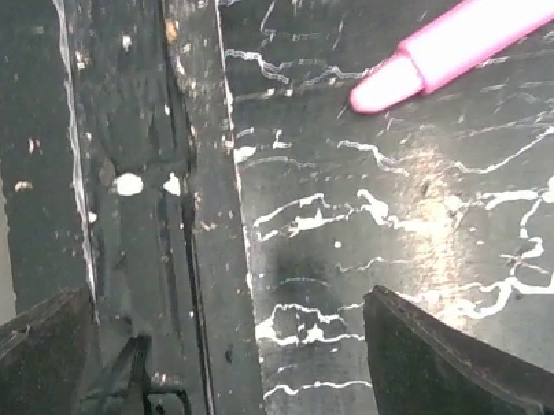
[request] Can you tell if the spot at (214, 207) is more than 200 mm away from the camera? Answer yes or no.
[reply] yes
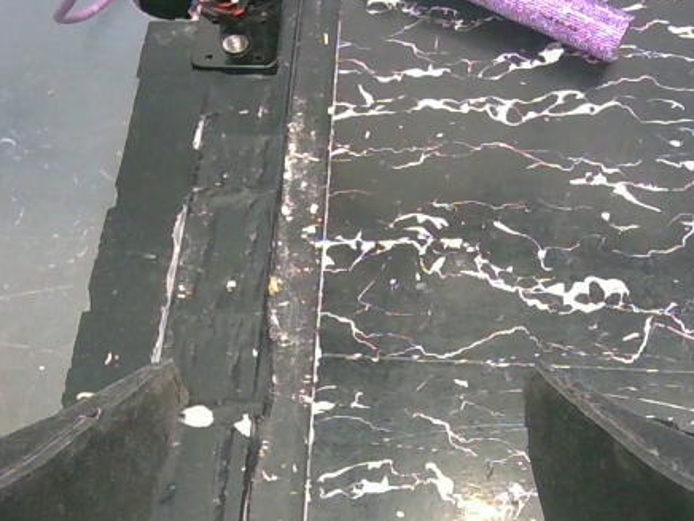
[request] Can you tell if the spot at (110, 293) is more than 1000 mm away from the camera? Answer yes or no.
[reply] no
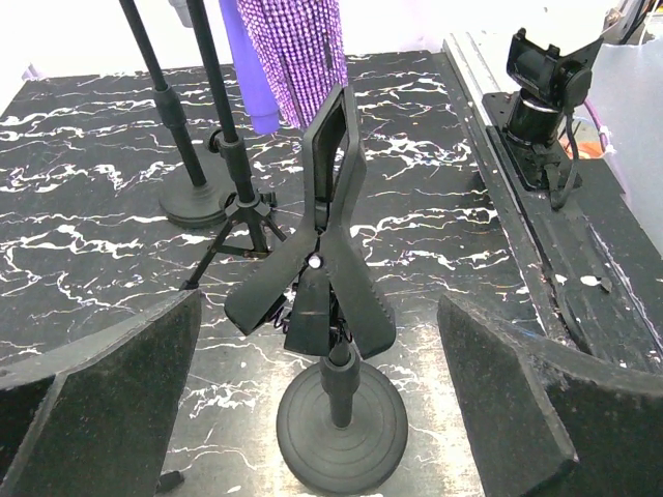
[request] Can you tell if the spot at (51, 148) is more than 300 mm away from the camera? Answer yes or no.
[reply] yes
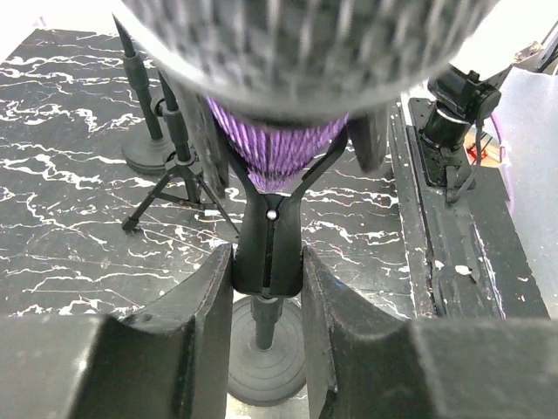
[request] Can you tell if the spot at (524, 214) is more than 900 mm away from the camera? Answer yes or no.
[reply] no
